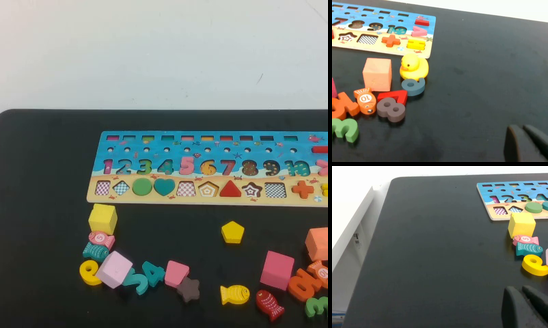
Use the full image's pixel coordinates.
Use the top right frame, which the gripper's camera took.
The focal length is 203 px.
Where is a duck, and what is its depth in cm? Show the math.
Pixel: (413, 66)
Edge pixels: (401, 65), (428, 69)
Span in the image = √((428 - 401)² + (69 - 65)²) = 27 px
Real span ≈ 3.7 cm
Distance from the camera = focal length · real span / span in the image = 203 · 3.7 / 27 = 27.8 cm
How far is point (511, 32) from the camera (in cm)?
42.0
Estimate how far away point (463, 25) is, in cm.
41.3
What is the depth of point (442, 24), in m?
0.405
